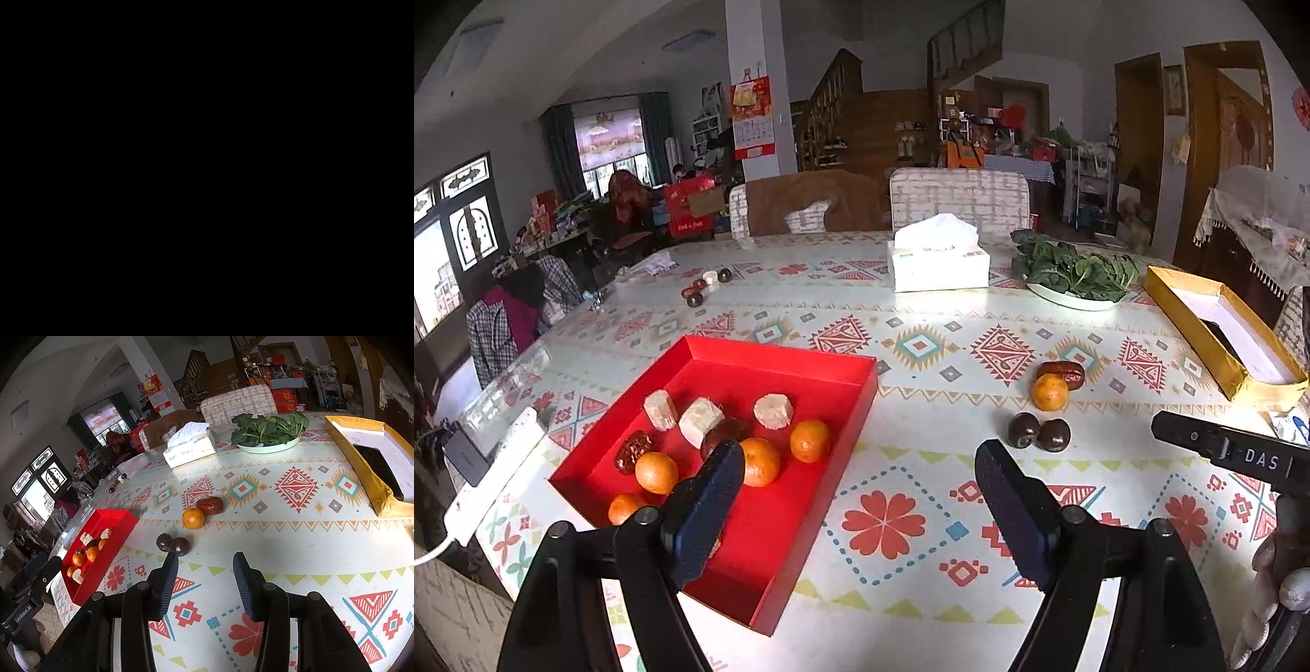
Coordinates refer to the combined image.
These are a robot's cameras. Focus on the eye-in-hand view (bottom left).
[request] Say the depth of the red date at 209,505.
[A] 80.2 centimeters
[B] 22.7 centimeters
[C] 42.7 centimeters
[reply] B
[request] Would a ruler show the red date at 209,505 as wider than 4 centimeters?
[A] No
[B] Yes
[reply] A
